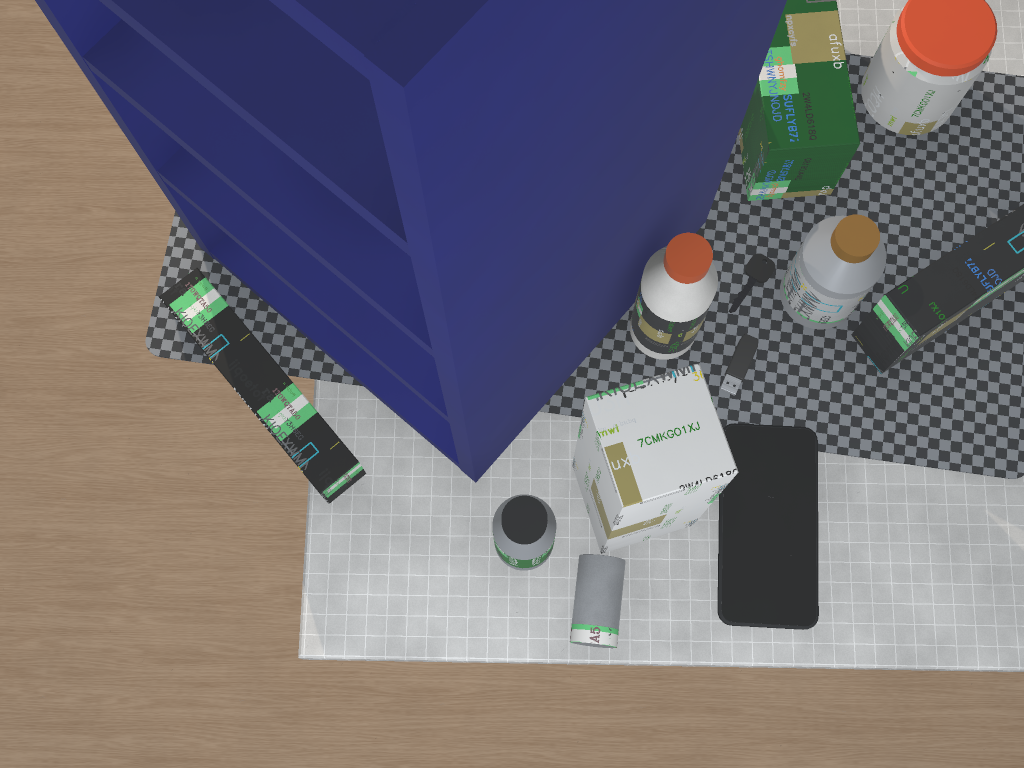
**Question:** Estimate the distance from the camera to the bottle near <524, 532>. No need to be exact. Spell it out.
**Answer:** Eighty-two centimetres.

**Question:** Which has more distance from the camera: the box near <651, 457> or the point at <527, 558>?
**Answer:** The point at <527, 558>.

**Question:** What's the depth to the point at <971, 245>? No need to be exact. Spell it out.
**Answer:** Eighty-eight centimetres.

**Question:** Looking at this photo, what's the depth of the point at <428, 494>? No need to be exact. Spell it out.
**Answer:** Ninety-three centimetres.

**Question:** What distance is the point at <204, 709> from the camera at? No need to be exact. Spell it out.
**Answer:** One hundred seventy-nine centimetres.

**Question:** How far apart are the box near <651, 457> and the bottle near <524, 532> in real space, point to point? No need to be exact. Spell it out.
**Answer:** Thirteen centimetres.

**Question:** What's the range from the camera to the point at <165, 189>? No need to be exact. Spell it out.
**Answer:** Eighty-six centimetres.

**Question:** what is distance of the point at <1005, 105> to the camera
No need to be exact. Spell it out.
**Answer:** One hundred one centimetres.

